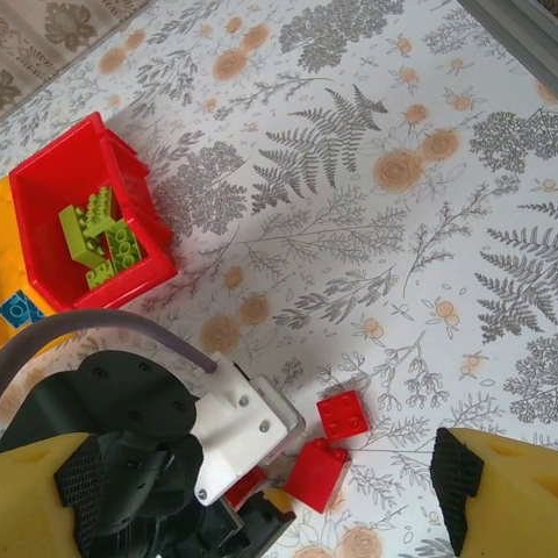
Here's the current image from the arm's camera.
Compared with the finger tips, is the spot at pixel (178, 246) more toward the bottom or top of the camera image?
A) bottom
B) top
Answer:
B) top
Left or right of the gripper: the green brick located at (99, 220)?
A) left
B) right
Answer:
A) left
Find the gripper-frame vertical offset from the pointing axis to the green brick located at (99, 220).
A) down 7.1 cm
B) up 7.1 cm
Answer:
A) down 7.1 cm
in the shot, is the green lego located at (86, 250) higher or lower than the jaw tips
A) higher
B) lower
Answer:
A) higher
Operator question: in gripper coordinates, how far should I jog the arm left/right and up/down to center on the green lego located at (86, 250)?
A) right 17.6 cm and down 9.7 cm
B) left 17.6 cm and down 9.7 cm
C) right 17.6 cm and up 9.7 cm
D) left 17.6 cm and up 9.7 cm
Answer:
B) left 17.6 cm and down 9.7 cm
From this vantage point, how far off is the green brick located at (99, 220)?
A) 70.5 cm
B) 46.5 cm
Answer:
B) 46.5 cm
